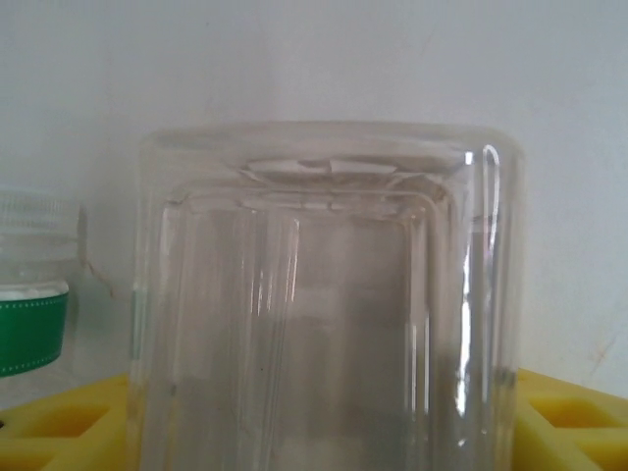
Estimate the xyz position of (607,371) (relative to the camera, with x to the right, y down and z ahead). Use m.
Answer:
(0.066, 0.031, 0.085)

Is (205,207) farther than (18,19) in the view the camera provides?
No

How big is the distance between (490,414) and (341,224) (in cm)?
5.3

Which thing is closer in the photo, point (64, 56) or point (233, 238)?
point (233, 238)

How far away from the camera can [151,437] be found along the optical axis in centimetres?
7.5

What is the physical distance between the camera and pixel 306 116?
0.105 metres

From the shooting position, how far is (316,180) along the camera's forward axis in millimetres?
100

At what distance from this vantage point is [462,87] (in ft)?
0.309

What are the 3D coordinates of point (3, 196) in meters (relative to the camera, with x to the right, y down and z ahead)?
(-0.107, -0.013, 0.132)

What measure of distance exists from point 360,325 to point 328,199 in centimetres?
3.3

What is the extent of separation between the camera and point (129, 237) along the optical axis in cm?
11.9

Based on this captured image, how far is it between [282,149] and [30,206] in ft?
0.300

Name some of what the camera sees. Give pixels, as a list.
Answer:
- clear bottle (329, 314)

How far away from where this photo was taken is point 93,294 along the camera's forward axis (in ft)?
0.402

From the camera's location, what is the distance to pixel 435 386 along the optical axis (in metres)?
0.091

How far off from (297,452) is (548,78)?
108 millimetres

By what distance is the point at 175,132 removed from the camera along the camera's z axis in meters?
0.116
